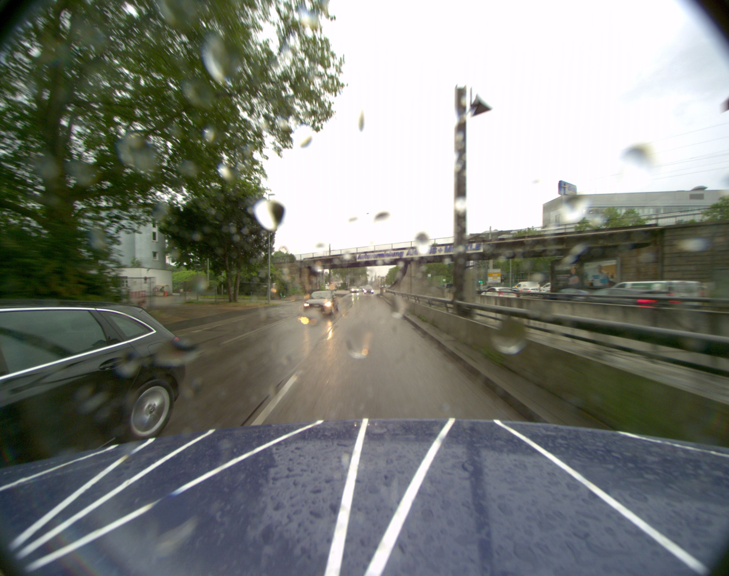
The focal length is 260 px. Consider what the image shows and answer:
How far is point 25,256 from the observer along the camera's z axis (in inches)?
338

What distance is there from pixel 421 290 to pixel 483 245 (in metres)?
9.56

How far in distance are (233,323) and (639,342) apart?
54.9 feet

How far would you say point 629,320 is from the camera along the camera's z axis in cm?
984

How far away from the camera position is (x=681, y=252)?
20043 mm

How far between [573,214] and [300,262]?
78511mm

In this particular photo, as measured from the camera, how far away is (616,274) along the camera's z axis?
23.5 m

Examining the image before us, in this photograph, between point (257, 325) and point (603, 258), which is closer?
point (257, 325)

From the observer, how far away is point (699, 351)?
7.77 m

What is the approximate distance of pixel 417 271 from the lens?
33871 mm

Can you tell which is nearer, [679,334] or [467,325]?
[467,325]

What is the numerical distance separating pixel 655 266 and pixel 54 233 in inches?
1505

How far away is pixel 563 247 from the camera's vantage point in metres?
25.1

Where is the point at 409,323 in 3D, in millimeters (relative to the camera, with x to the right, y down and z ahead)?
(1851, 1367, 10819)

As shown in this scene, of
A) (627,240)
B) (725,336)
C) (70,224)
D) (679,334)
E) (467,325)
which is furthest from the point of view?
(627,240)

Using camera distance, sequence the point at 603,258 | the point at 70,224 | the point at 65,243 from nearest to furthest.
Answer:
1. the point at 65,243
2. the point at 70,224
3. the point at 603,258

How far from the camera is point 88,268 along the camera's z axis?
392 inches

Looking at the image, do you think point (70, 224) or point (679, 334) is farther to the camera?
point (70, 224)

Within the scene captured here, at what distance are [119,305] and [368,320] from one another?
11.9m

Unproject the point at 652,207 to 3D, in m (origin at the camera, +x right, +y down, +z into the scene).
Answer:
(80.05, -23.17, 71.41)

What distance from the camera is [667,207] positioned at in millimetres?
71546

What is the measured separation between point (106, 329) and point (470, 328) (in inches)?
226

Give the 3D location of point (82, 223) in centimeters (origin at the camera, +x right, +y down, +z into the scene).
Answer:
(-1200, -285, 1083)
